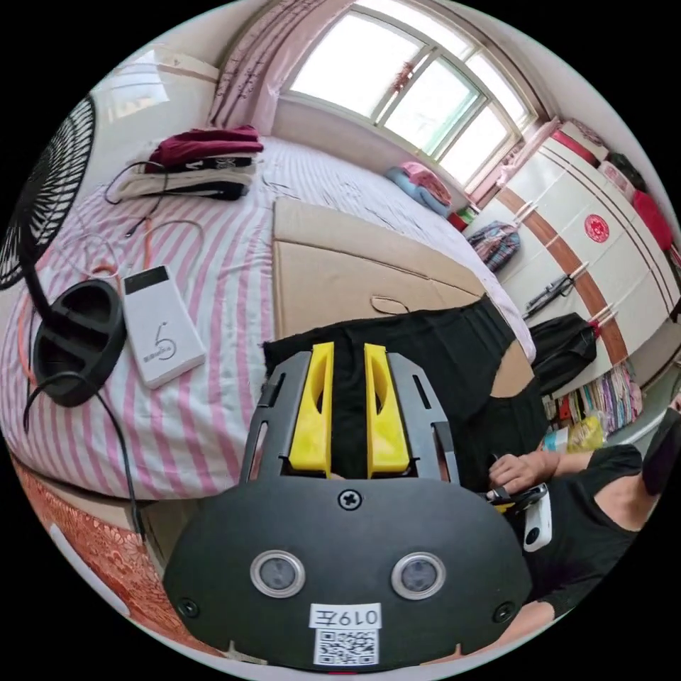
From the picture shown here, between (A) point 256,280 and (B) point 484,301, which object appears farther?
(B) point 484,301

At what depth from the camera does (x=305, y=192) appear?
751 millimetres

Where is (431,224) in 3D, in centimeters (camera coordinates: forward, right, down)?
(153.7, 81.1, -111.0)

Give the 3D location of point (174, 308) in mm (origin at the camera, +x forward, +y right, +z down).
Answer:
(253, -275, -59)

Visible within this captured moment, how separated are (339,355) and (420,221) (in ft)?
5.159

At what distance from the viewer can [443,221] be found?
1975 mm

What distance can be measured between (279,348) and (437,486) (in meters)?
0.278

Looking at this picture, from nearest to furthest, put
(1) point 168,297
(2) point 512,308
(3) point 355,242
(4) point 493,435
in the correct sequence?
(1) point 168,297, (4) point 493,435, (3) point 355,242, (2) point 512,308

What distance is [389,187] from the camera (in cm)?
165.5

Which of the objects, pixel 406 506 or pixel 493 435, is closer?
pixel 406 506

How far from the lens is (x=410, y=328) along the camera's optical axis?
502mm

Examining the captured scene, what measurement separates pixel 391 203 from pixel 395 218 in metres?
0.331

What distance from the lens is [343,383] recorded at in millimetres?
327

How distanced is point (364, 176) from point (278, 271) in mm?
1830

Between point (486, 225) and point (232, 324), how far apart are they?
374.6 centimetres

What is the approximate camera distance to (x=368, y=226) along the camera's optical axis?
2.451 ft

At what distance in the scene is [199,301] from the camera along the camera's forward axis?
30.4 cm

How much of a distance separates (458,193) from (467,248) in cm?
167.1

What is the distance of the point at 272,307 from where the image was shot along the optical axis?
37.4 cm

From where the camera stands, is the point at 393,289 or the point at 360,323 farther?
the point at 393,289

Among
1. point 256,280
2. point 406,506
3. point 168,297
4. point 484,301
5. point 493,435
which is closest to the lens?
point 406,506

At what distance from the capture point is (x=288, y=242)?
0.482 meters

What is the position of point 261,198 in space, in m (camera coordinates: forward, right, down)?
(0.575, -0.299, -0.532)
